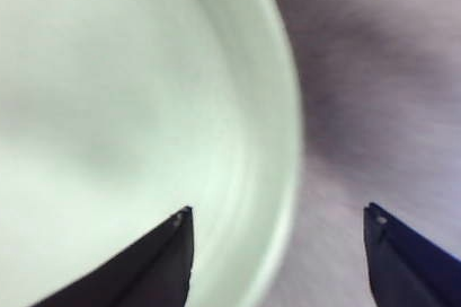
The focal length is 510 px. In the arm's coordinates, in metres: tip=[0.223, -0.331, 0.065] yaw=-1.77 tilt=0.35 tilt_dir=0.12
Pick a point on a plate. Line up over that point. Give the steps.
Plate: pixel (105, 73)
Spot straight below the gripper: (296, 190)
Error right in the picture ≈ -0.070 m
Error up in the picture ≈ 0.042 m
Picture right, in the arm's axes = (cos(yaw), sin(yaw)) = (cos(-1.77), sin(-1.77)) = (-0.198, -0.980)
Picture up, in the arm's axes = (-sin(yaw), cos(yaw)) = (0.980, -0.198)
Move = error right · picture right + error up · picture up = -0.070 · (-0.198, -0.980) + 0.042 · (0.980, -0.198) = (0.055, 0.060) m
Goal = tip + move = (0.223, -0.331) + (0.055, 0.060) = (0.278, -0.271) m
Length of the move = √(0.055² + 0.060²) = 0.081 m
Lined up before moving (within 0.02 m)? 0.081 ≥ 0.02, so no
